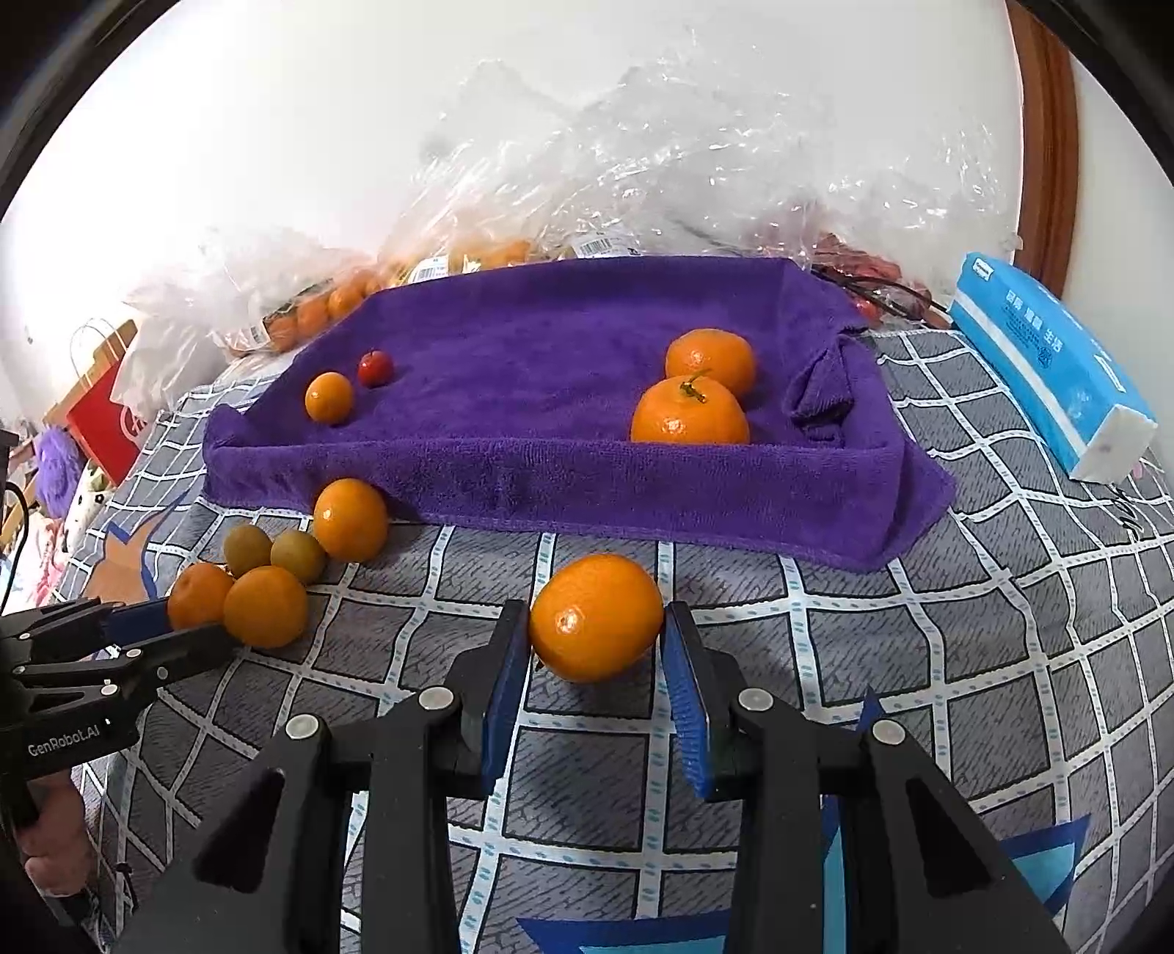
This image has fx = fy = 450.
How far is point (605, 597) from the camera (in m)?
0.106
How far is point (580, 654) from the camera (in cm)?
10.3
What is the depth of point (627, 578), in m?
0.110
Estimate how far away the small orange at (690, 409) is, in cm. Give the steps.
Physical span: about 3.7 cm
Edge pixels: (635, 409), (741, 409)
Apparent span = 741 - 635 = 106 px
Depth = focal length * physical span / apparent span = 450 * 3.7 / 106 = 15.7 cm
